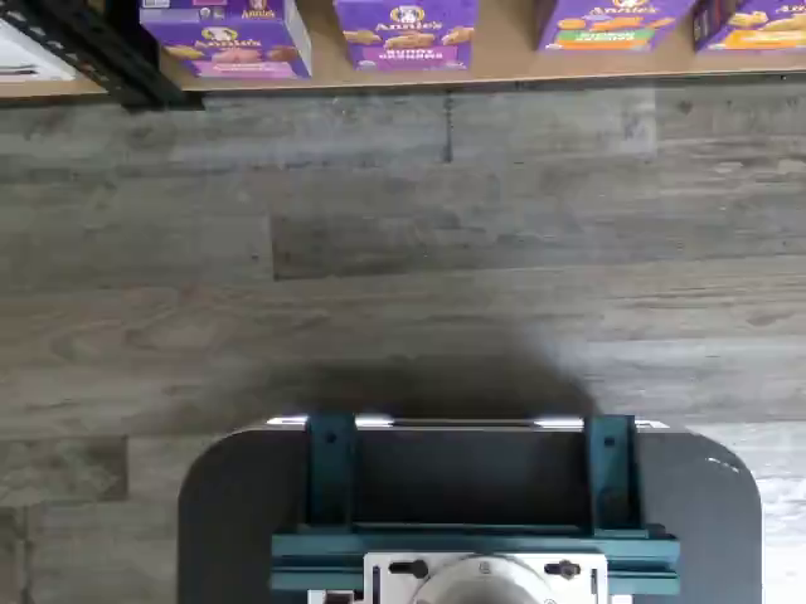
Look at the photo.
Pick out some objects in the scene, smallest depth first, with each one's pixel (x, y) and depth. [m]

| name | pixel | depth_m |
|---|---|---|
| purple snack box | [241, 39] | 0.767 |
| purple snack box | [379, 34] | 0.800 |

